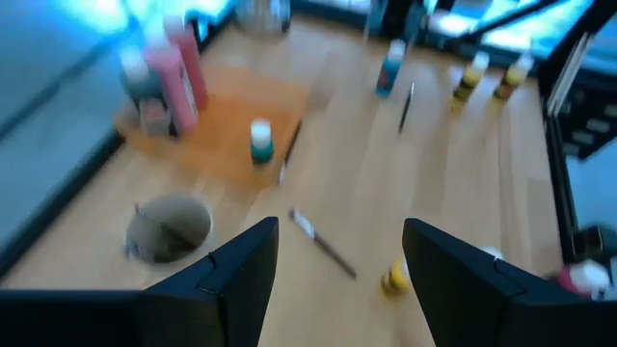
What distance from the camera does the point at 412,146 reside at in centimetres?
56.3

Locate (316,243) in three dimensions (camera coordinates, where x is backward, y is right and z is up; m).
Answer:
(-0.447, 0.008, -0.095)

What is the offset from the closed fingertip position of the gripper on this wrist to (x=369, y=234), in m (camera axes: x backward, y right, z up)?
(-0.352, 0.076, -0.067)

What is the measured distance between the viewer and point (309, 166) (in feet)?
1.71

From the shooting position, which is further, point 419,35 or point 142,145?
point 419,35

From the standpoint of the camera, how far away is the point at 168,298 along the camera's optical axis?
41 millimetres

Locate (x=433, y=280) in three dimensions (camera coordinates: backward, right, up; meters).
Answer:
(-0.085, 0.033, -0.028)

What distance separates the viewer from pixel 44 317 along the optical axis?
0.04m

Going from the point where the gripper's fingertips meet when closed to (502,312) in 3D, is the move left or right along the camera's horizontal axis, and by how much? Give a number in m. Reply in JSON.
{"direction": "right", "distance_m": 0.026}

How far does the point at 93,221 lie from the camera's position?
434 mm

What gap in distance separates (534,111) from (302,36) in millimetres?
530

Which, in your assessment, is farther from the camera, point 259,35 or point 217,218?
point 259,35

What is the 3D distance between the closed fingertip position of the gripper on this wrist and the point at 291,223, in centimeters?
35.7

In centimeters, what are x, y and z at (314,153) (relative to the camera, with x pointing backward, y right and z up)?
(-53.6, 0.6, 3.9)

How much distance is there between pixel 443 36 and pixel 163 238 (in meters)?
0.72

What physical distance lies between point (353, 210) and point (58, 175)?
150.4 cm

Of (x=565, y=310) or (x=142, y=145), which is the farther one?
(x=142, y=145)

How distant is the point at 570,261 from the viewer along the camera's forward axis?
1.500 feet

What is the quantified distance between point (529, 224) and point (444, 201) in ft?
0.45

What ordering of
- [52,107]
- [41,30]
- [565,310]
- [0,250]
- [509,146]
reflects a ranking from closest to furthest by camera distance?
[565,310] < [0,250] < [509,146] < [52,107] < [41,30]

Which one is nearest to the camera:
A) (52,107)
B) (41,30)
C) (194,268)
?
(194,268)

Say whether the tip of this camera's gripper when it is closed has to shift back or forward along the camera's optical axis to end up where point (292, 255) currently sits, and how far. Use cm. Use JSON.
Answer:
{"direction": "forward", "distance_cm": 32.4}

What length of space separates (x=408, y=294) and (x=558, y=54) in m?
0.62

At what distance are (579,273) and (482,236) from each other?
0.13 metres

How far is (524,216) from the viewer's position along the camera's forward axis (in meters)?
0.50

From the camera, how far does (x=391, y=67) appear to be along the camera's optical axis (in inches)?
22.52

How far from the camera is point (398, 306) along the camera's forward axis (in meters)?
0.41
